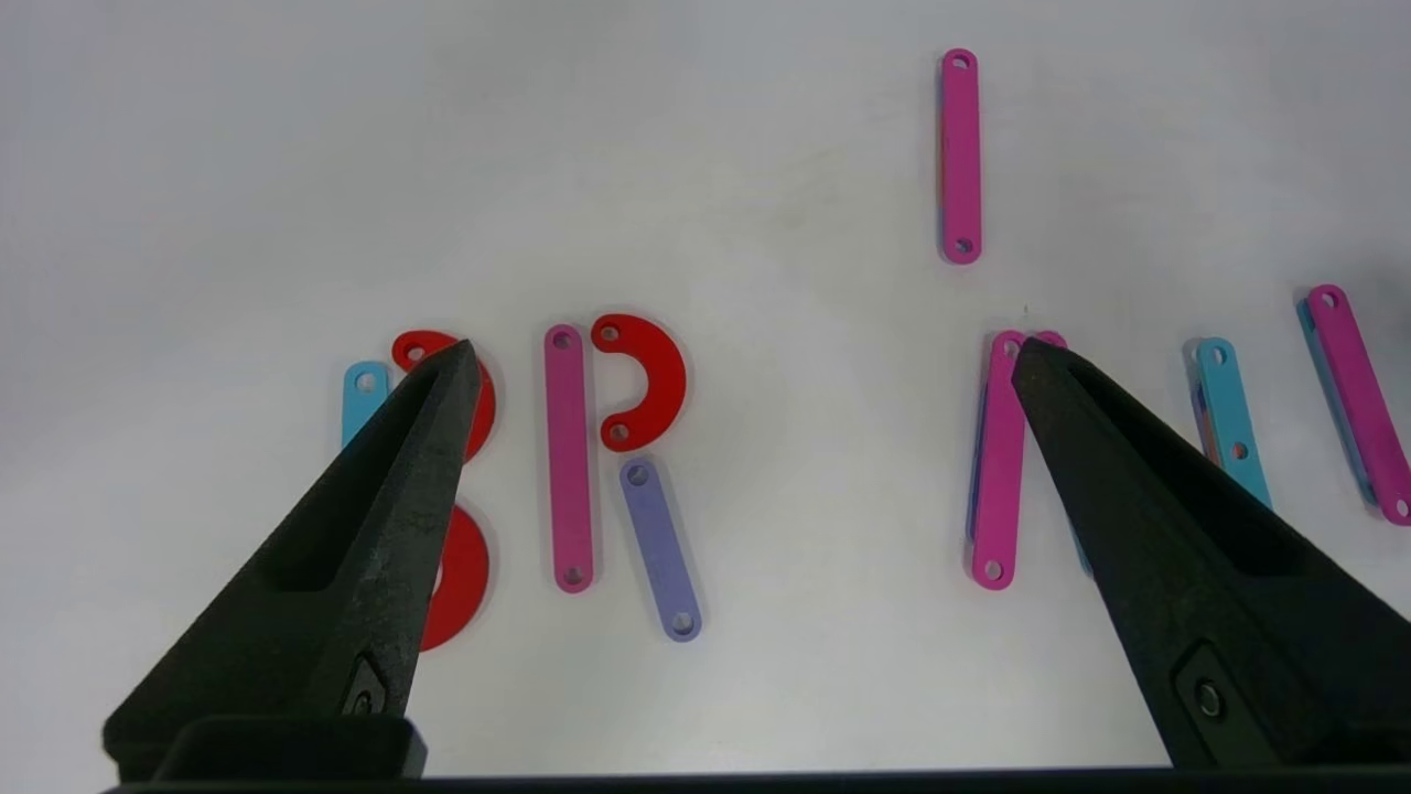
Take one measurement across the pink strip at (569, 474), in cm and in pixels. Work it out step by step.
Real size ~ 13.0 cm
Endpoints: (563, 324), (574, 592)
Size in pixels = sqrt((574 - 563)**2 + (592 - 324)**2) = 268 px
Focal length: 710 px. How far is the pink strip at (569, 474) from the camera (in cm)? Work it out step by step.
Distance = focal length * real size / size in pixels = 710 * 13.0 / 268 = 34.4 cm
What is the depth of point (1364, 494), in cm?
36.8
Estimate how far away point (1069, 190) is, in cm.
40.1
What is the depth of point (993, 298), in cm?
38.1
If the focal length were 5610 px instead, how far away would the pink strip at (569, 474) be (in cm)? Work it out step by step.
Distance = focal length * real size / size in pixels = 5610 * 13.0 / 268 = 272.1 cm
